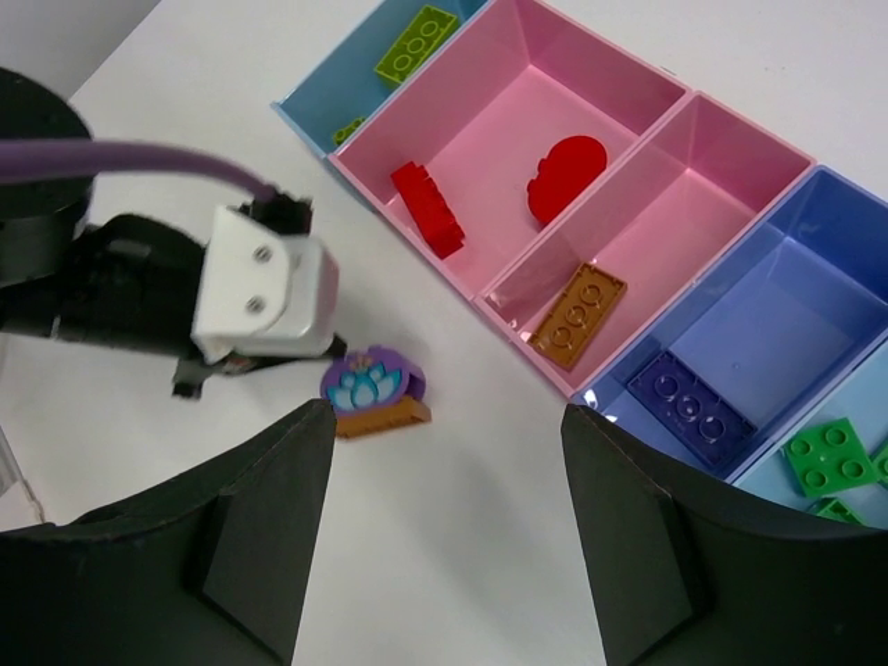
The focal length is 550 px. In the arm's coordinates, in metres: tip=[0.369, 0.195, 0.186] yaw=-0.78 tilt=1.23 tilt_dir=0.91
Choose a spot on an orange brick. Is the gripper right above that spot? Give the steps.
Orange brick: pixel (580, 314)
Where the gripper would land: (548, 485)
Gap right in the image ≈ 0.027 m
Gap up in the image ≈ 0.102 m
Image right, in the arm's axes = (cos(yaw), sin(yaw)) = (cos(-0.78), sin(-0.78)) = (0.711, -0.703)
Image up, in the arm's axes = (-sin(yaw), cos(yaw)) = (0.703, 0.711)
Move = gap right × image right + gap up × image up = 0.027 × (0.711, -0.703) + 0.102 × (0.703, 0.711) = (0.091, 0.054) m
Goal = tip + move = (0.369, 0.195) + (0.091, 0.054) = (0.460, 0.249) m
Length of the move = √(0.091² + 0.054²) = 0.106 m
Lined up (within 0.02 m)? 0.106 ≥ 0.02, so no
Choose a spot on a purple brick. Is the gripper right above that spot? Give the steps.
Purple brick: pixel (687, 407)
Where the gripper would land: (548, 485)
Gap right in the image ≈ 0.082 m
Gap up in the image ≈ 0.038 m
Image right, in the arm's axes = (cos(yaw), sin(yaw)) = (cos(-0.78), sin(-0.78)) = (0.711, -0.703)
Image up, in the arm's axes = (-sin(yaw), cos(yaw)) = (0.703, 0.711)
Move = gap right × image right + gap up × image up = 0.082 × (0.711, -0.703) + 0.038 × (0.703, 0.711) = (0.085, -0.031) m
Goal = tip + move = (0.369, 0.195) + (0.085, -0.031) = (0.454, 0.164) m
Length of the move = √(0.085² + (-0.031)²) = 0.090 m
Lined up (within 0.02 m)? 0.090 ≥ 0.02, so no
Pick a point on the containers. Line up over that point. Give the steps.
Containers: pixel (541, 77)
Where the gripper would land: (548, 485)
Gap right in the image ≈ 0.016 m
Gap up in the image ≈ 0.293 m
Image right, in the arm's axes = (cos(yaw), sin(yaw)) = (cos(-0.78), sin(-0.78)) = (0.711, -0.703)
Image up, in the arm's axes = (-sin(yaw), cos(yaw)) = (0.703, 0.711)
Move = gap right × image right + gap up × image up = 0.016 × (0.711, -0.703) + 0.293 × (0.703, 0.711) = (0.217, 0.197) m
Goal = tip + move = (0.369, 0.195) + (0.217, 0.197) = (0.586, 0.392) m
Length of the move = √(0.217² + 0.197²) = 0.293 m
Lined up before moving (within 0.02 m)? 0.293 ≥ 0.02, so no
